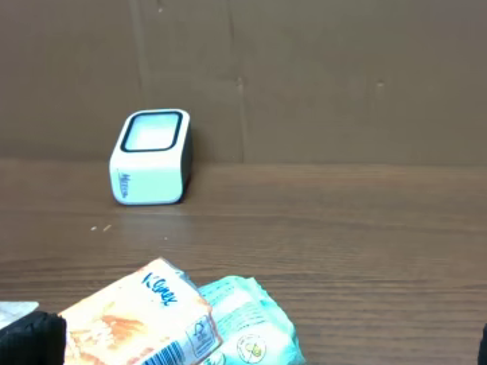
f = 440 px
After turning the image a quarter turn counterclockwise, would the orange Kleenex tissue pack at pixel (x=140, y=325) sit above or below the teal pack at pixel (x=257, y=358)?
below
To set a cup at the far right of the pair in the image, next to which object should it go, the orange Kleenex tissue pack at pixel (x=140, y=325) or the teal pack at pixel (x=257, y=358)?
the teal pack
